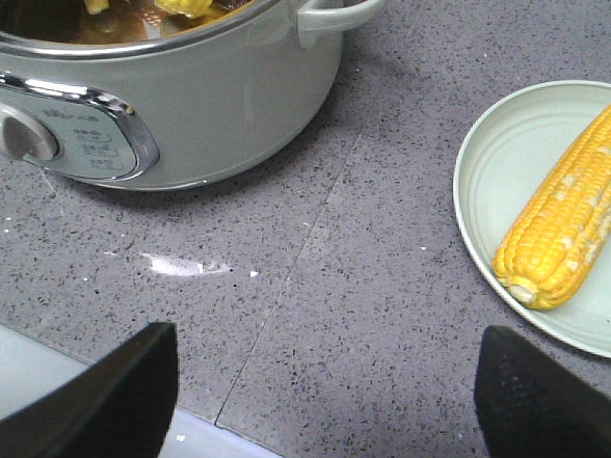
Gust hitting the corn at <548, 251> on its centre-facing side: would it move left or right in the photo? right
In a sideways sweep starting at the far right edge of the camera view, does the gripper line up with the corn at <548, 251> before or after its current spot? before
